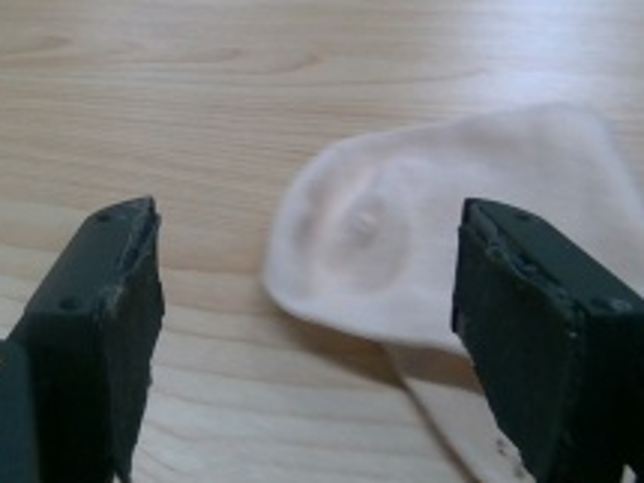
* **line length the surface at x=145, y=184 to the surface at x=280, y=457:** 0.109 meters
* **sensor-to-surface at x=597, y=124 distance:** 0.186 meters
* **depth reading for the surface at x=145, y=184:** 0.225 meters
* **depth of the surface at x=591, y=88:** 0.242 meters
* **the surface at x=121, y=10 camera range:** 0.298 meters
